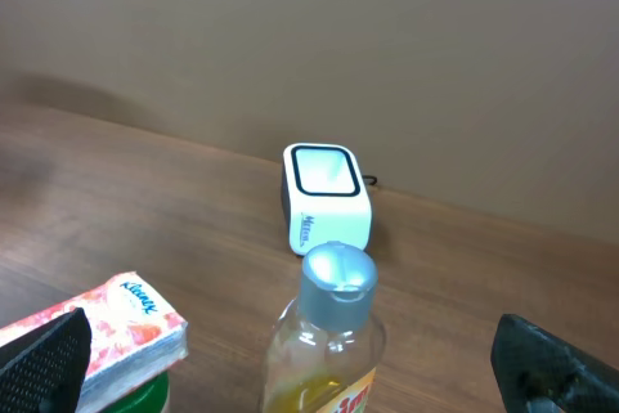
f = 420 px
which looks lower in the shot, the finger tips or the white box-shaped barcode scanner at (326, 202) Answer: the finger tips
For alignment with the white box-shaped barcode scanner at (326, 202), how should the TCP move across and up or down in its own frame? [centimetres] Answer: 3.4cm right; 13.5cm down
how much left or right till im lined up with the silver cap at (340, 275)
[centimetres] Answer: 1.9cm right
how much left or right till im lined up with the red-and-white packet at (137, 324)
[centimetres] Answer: 7.4cm left
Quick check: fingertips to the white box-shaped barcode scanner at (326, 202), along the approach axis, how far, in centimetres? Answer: approximately 32.4cm
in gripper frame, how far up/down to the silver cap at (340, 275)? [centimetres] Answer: 3.3cm down
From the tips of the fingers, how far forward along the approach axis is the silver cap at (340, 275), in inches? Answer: approximately 2.5in
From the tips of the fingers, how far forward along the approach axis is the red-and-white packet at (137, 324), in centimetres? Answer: approximately 7.9cm
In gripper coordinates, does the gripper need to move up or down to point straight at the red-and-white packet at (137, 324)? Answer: down
